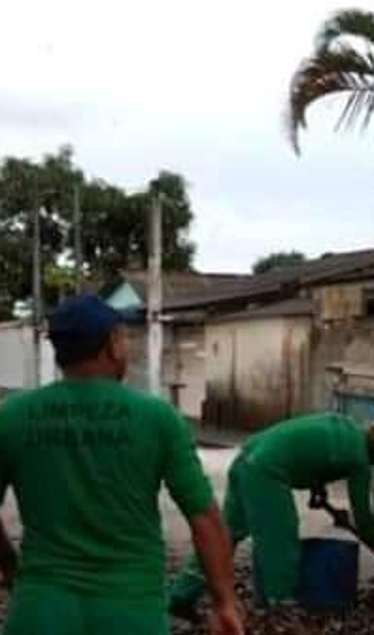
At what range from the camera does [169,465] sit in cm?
379

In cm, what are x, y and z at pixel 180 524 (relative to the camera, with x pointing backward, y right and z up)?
(-1292, -6, -196)

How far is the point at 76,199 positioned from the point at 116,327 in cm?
3420

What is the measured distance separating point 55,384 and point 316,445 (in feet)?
10.3

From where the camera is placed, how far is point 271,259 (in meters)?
66.9

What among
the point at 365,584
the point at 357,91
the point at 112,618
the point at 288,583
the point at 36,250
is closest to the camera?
the point at 112,618

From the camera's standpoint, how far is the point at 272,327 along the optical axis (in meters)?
24.5

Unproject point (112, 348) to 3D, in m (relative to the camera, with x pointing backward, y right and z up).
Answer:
(-3.89, -0.21, -0.09)

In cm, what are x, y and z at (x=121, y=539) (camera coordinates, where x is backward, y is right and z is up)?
(-376, -18, -61)

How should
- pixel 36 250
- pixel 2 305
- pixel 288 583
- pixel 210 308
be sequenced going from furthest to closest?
pixel 2 305, pixel 36 250, pixel 210 308, pixel 288 583

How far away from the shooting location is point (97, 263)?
155ft

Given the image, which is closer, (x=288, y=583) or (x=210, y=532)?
(x=210, y=532)

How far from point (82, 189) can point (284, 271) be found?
1308 centimetres

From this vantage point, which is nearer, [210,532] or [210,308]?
[210,532]

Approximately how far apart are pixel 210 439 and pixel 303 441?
17756 millimetres

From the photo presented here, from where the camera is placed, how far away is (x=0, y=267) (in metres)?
49.9

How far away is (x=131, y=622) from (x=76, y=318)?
0.85 m

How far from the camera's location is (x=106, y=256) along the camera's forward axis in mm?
47276

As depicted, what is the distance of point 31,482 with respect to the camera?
3803mm

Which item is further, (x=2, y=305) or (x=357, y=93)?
(x=2, y=305)

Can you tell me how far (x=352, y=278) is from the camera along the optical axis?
26273mm

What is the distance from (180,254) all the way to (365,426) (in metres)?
40.4

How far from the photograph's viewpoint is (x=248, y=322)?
25.5 m
